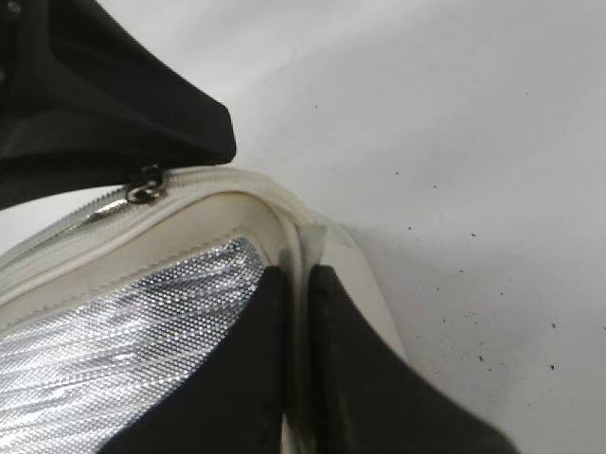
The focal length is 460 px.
From the surface at (415, 237) to the surface at (523, 130) it is 74 millimeters.
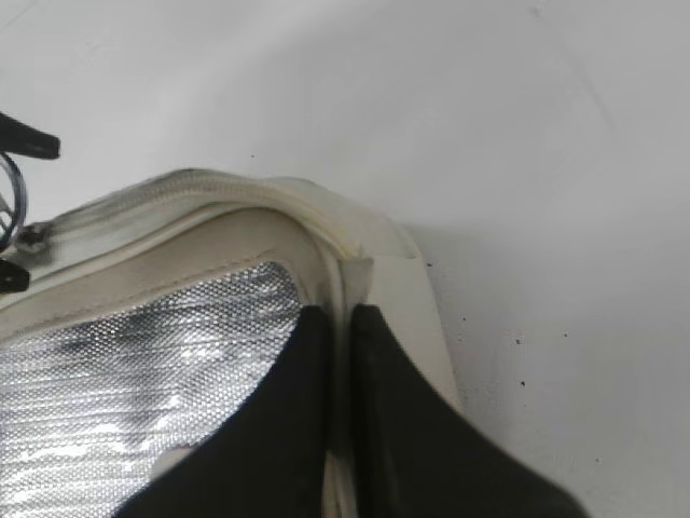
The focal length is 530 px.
From the surface at (626, 266) to the surface at (347, 179) it is 138 millimeters.
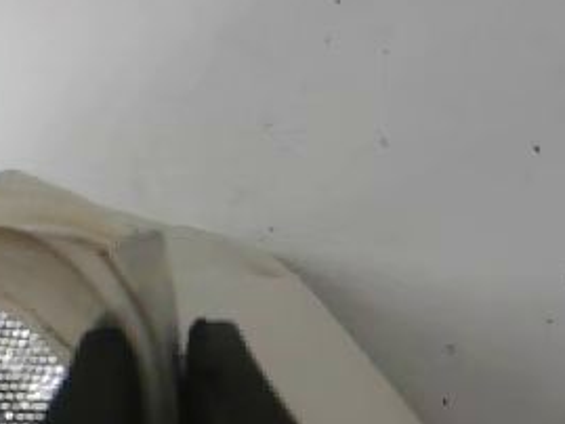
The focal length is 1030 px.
From the surface at (393, 57) to the surface at (282, 164) it is 37 millimeters.
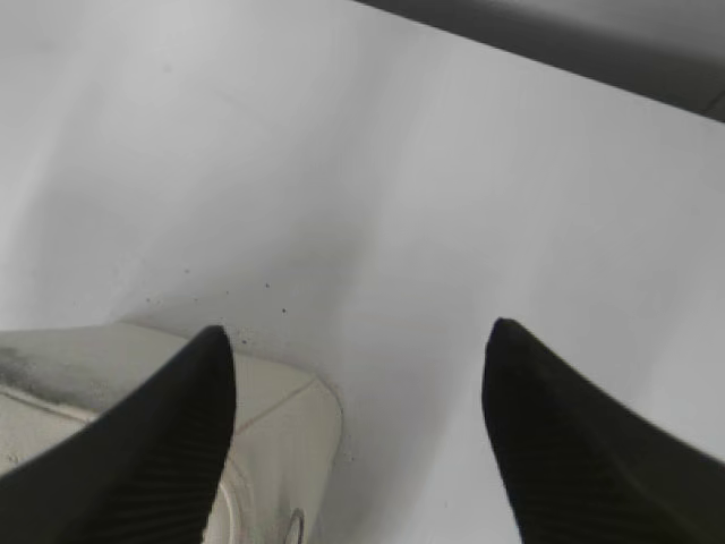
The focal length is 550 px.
From the surface at (342, 495) to the surface at (358, 441) it is 32 millimeters.
